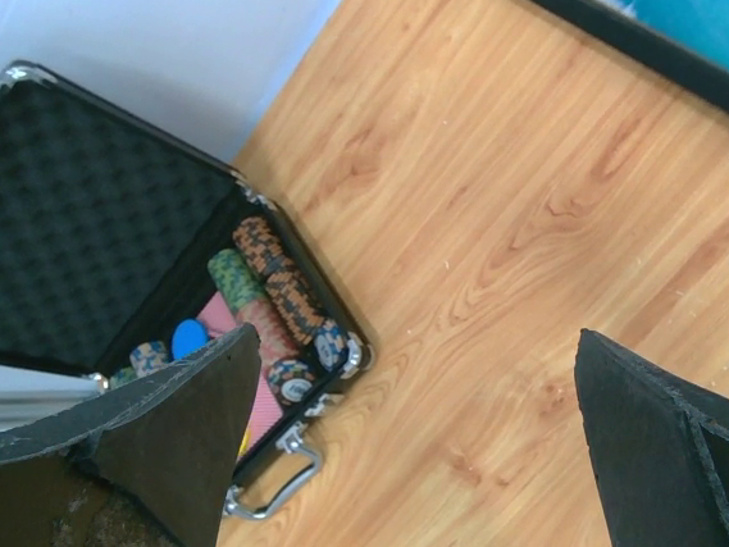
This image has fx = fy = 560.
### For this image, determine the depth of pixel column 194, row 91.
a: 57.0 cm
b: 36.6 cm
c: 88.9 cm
a: 57.0 cm

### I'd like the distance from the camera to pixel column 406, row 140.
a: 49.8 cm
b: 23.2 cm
a: 49.8 cm

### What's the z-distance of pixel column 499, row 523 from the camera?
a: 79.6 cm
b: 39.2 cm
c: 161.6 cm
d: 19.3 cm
b: 39.2 cm

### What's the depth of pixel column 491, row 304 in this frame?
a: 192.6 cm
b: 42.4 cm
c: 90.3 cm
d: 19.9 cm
b: 42.4 cm

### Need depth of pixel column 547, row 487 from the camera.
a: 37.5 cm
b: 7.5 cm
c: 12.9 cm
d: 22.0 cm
a: 37.5 cm

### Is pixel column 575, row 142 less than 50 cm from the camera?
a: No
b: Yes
b: Yes

